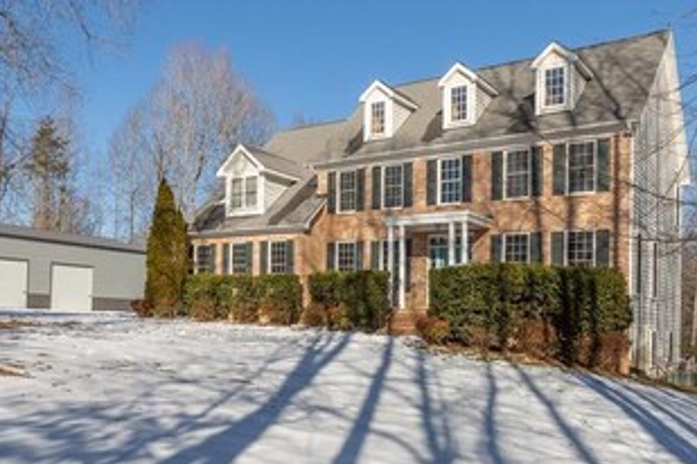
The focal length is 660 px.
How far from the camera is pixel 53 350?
24.9 feet

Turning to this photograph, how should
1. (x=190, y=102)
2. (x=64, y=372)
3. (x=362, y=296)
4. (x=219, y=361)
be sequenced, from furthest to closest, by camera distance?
(x=190, y=102) > (x=362, y=296) > (x=219, y=361) > (x=64, y=372)

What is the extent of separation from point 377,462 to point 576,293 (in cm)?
914

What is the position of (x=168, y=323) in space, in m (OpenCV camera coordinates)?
(-4.02, 2.04, 14.39)

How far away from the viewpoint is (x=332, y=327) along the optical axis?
50.0 ft

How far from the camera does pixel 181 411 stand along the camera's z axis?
16.3ft

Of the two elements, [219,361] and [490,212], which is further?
[490,212]

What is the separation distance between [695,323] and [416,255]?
19.3m

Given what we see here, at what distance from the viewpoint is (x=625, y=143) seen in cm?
1558

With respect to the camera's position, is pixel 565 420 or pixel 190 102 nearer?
pixel 565 420

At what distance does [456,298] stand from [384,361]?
359cm

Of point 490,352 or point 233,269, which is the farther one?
point 233,269

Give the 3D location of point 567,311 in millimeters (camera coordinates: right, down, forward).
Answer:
(3975, 1488, 12363)

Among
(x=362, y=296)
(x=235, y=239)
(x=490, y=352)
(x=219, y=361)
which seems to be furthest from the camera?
(x=235, y=239)

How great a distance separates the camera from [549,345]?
1187 centimetres

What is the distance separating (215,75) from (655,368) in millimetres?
22895

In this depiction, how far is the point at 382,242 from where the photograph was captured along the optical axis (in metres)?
19.0

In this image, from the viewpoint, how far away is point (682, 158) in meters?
2.90

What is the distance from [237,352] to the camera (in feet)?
29.9

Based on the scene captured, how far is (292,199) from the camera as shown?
2193 centimetres

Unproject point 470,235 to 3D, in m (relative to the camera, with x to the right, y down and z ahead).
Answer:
(3.15, 0.12, 17.60)

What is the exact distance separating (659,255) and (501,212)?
1424 centimetres

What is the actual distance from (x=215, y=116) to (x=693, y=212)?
29561 mm
